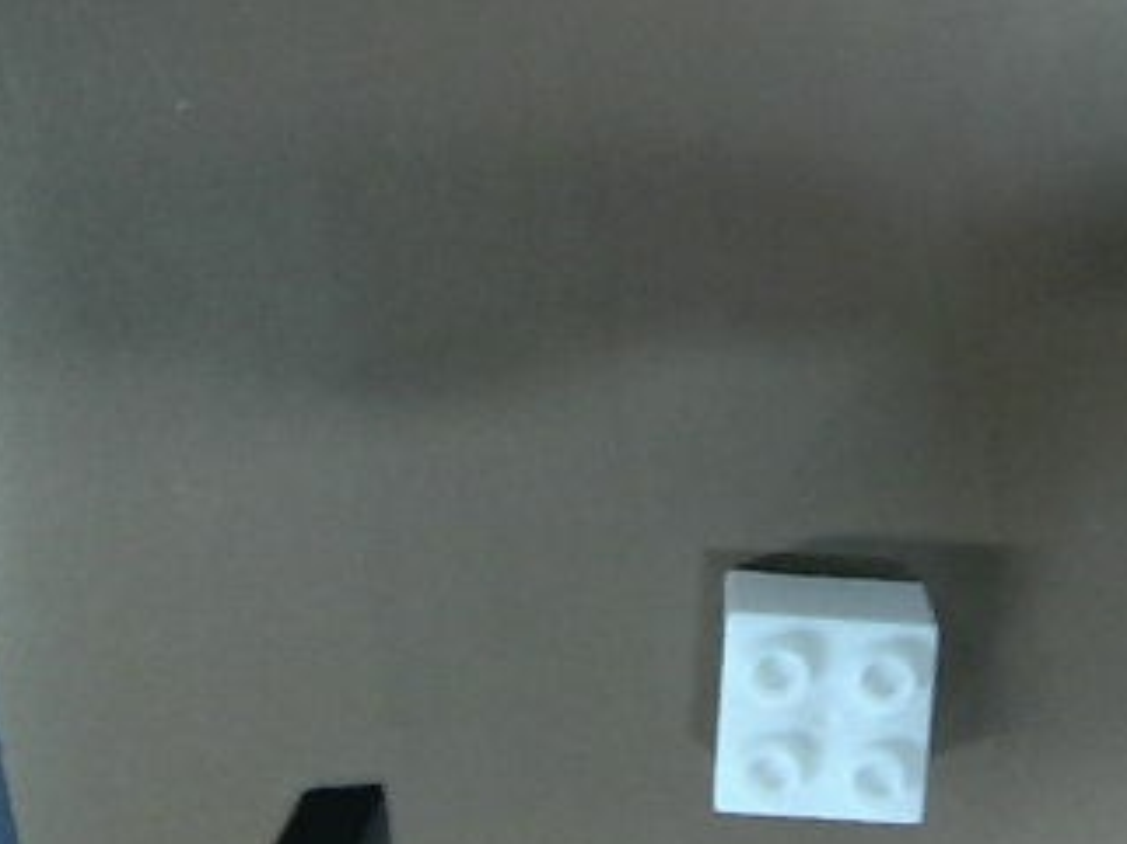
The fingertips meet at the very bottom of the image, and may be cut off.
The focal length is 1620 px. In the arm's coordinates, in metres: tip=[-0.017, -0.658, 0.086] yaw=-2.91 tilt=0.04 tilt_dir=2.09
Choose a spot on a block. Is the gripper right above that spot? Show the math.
Block: at (824, 656)
Going straight down, the gripper lands at: (843, 515)
Error right in the picture ~ -0.004 m
Error up in the picture ~ -0.017 m
Picture right, in the arm's axes = (cos(yaw), sin(yaw)) = (cos(-2.91), sin(-2.91)) = (-0.973, -0.230)
Picture up, in the arm's axes = (-sin(yaw), cos(yaw)) = (0.230, -0.973)
Move = error right * picture right + error up * picture up = -0.004 * (-0.973, -0.230) + (-0.017) * (0.230, -0.973) = (0.000, 0.017) m
Goal = tip + move = (-0.017, -0.658) + (0.000, 0.017) = (-0.017, -0.641) m
Length of the move = sqrt(0.000**2 + 0.017**2) = 0.017 m
Lined up (within 0.02 m)? 0.017 < 0.02, so yes
